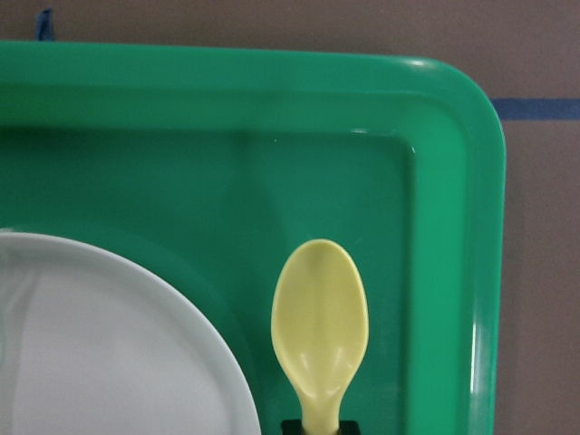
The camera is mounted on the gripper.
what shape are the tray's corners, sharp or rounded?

The tray corner in view is rounded.

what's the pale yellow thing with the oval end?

A spoon.

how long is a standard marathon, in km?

About 42.2 km

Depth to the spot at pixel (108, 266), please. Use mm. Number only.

161

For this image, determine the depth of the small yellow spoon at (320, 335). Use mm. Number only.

146

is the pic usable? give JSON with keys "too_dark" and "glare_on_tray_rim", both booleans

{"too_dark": false, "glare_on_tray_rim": true}

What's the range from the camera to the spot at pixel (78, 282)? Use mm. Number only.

167

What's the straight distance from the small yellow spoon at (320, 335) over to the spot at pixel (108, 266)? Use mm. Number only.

85

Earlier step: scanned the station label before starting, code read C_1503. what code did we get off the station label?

The station label code was C_1503.

